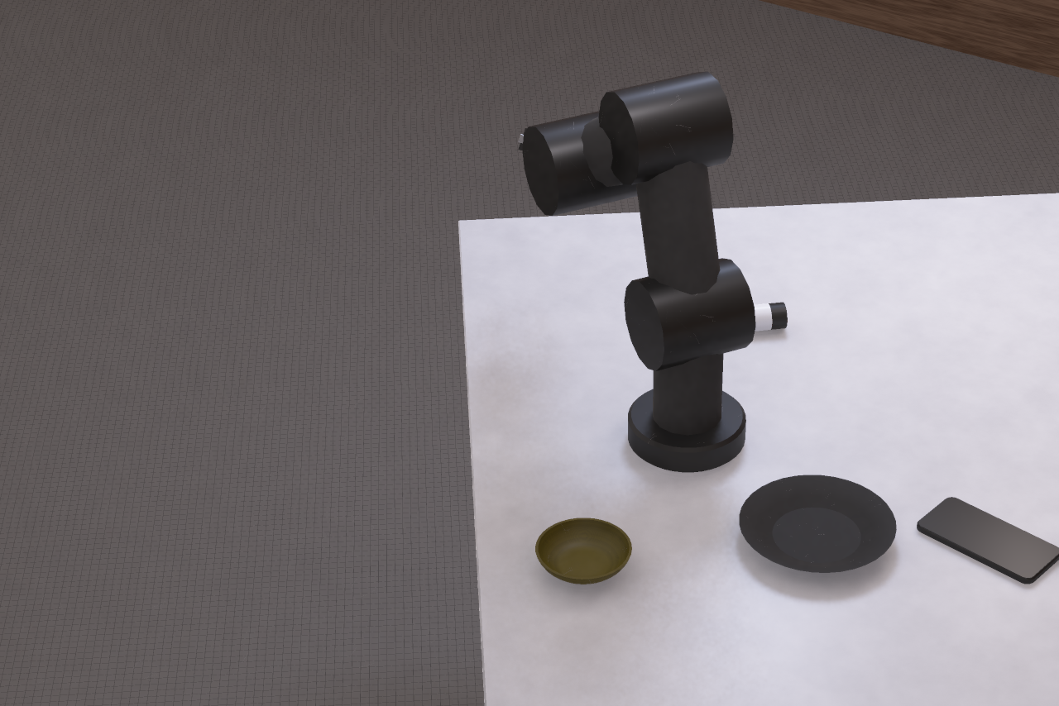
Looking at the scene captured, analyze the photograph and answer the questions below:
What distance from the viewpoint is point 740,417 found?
8.312 ft

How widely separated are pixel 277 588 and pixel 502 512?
999 mm

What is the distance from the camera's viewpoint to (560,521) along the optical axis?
2438mm

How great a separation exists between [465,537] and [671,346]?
112.3 cm

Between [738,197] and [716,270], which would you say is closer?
[716,270]

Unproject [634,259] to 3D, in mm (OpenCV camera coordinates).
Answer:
(137, -122, 2887)

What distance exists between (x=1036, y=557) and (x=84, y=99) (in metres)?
2.893

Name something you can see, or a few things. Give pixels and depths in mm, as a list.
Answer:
- phone [989,540]: 2382 mm
- plate [817,523]: 2419 mm

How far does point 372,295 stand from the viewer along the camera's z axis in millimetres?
4047

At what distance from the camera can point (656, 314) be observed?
240.1 cm

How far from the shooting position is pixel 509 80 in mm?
4746

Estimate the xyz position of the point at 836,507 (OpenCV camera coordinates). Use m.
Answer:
(0.341, 0.171, 2.439)

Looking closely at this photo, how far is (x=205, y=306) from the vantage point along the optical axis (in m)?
4.029

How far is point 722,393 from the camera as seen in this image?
2.574 meters

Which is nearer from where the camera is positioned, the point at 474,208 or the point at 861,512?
the point at 861,512

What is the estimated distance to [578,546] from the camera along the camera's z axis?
7.855 ft

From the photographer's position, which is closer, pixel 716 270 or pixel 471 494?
pixel 716 270

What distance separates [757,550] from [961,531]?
0.231 meters
